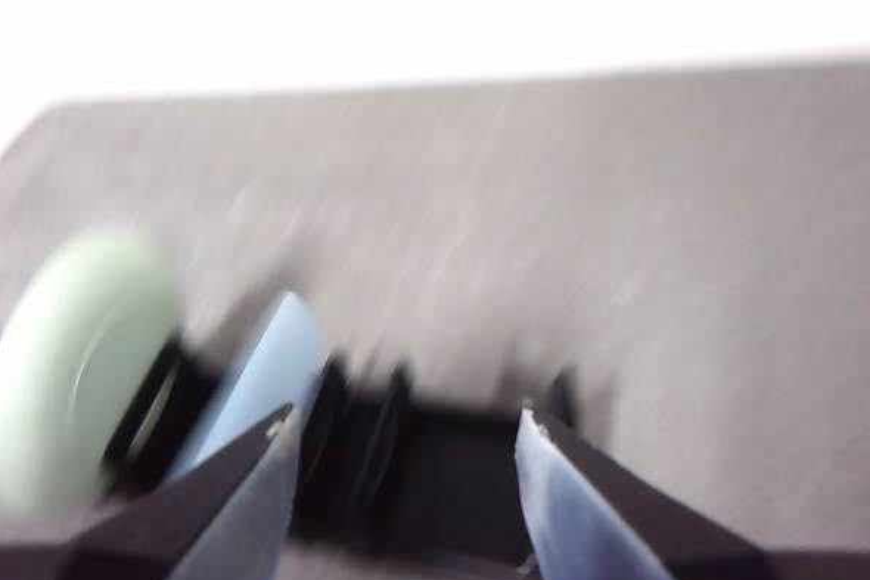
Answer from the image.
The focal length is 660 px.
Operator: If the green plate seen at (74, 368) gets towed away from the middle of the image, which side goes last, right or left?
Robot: right
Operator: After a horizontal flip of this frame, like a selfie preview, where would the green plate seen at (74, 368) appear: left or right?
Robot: right
